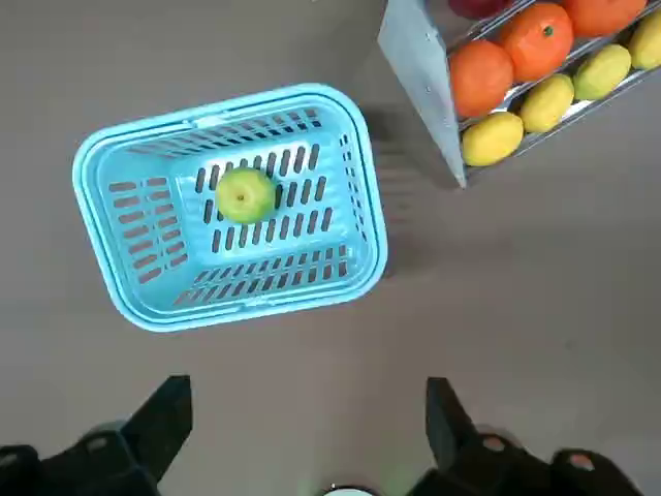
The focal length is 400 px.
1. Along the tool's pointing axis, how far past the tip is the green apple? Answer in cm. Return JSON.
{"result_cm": 39.8}
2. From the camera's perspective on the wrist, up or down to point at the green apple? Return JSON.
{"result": "up"}
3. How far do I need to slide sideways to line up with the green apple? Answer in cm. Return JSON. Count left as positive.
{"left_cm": 11.5}
